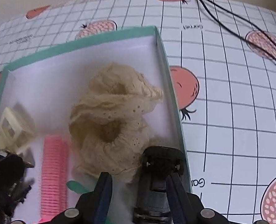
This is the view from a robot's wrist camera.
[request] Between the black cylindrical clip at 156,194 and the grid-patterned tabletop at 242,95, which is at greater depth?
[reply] The grid-patterned tabletop
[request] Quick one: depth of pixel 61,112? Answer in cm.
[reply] Around 21.4 cm
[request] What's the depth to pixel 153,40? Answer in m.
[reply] Around 0.235 m
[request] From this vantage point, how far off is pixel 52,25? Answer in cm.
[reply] Around 30.7 cm
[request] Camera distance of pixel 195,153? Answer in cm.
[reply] Around 17.7 cm
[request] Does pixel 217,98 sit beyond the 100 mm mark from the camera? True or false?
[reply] True
